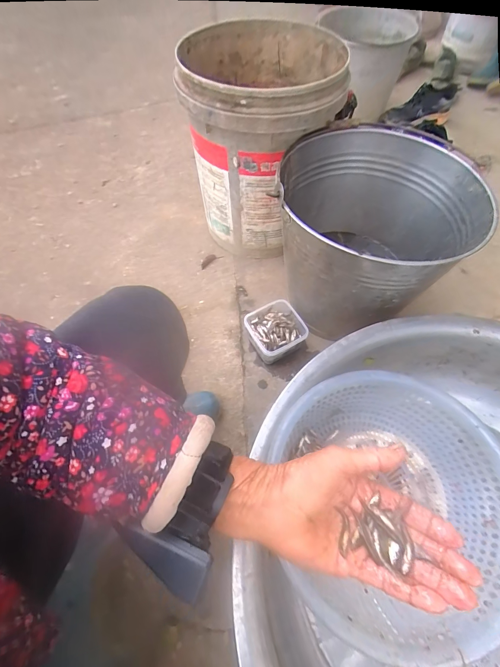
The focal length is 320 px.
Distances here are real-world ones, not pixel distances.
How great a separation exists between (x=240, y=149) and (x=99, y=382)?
498 millimetres

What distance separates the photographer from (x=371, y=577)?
0.225m

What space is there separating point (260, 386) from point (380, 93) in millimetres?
997

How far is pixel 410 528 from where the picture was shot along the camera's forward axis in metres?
0.238

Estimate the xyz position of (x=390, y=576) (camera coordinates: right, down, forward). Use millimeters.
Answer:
(96, 167, 221)

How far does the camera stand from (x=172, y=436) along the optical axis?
0.744 feet

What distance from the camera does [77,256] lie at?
90.4 cm

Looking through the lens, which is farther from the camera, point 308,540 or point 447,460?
point 447,460

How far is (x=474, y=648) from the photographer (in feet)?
1.067

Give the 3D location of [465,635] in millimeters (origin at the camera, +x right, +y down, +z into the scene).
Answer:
(224, 314, 336)

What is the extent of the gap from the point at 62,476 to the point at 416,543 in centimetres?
25.0

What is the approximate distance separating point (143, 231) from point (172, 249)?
0.405ft

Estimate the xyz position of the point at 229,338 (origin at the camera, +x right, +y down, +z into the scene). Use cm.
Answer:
(-4.3, 1.0, 68.8)

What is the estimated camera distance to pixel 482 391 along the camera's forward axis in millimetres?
588

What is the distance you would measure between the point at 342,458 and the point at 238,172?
54.5 cm

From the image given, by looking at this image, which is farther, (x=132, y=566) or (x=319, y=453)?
(x=132, y=566)

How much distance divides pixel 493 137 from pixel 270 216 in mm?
1059

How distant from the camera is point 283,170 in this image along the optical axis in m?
0.547

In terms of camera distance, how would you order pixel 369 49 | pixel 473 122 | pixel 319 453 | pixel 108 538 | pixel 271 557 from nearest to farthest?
pixel 319 453 < pixel 271 557 < pixel 108 538 < pixel 369 49 < pixel 473 122

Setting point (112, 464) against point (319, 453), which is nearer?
point (112, 464)

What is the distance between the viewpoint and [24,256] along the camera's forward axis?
0.921 meters

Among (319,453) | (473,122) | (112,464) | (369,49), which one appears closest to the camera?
(112,464)

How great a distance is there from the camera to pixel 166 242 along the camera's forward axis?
88.2cm
